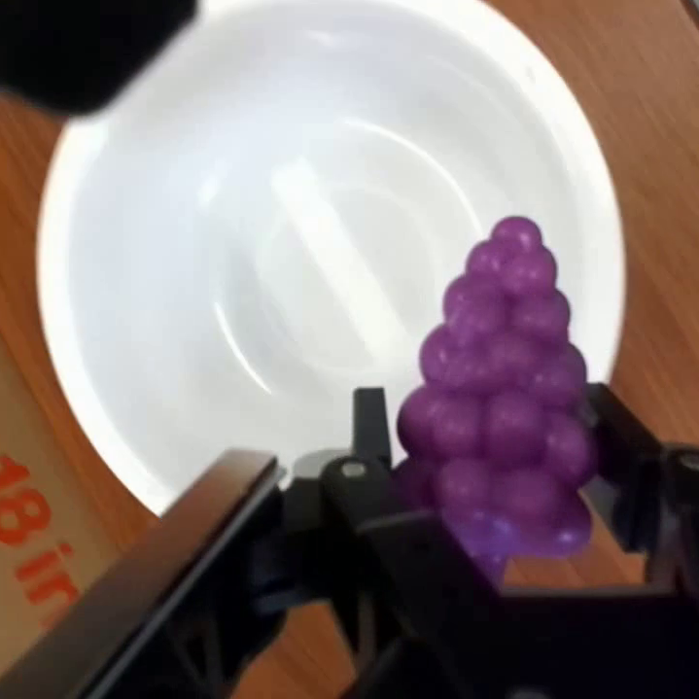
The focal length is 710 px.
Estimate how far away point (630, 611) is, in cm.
9.2
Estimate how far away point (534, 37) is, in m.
0.30
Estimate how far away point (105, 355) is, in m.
0.29
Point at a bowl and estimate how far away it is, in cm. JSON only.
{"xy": [289, 180], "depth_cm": 31.9}
